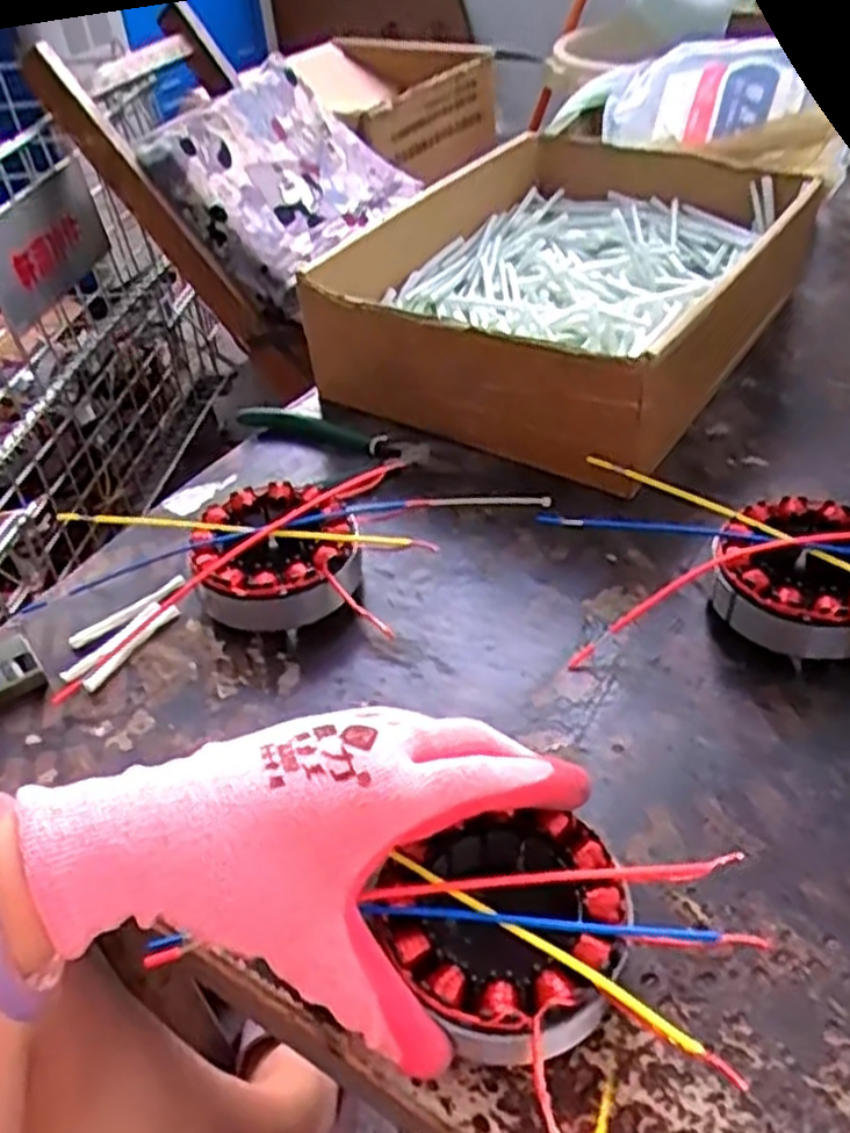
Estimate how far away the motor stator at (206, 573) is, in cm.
46.4
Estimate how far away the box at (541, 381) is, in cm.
63.0
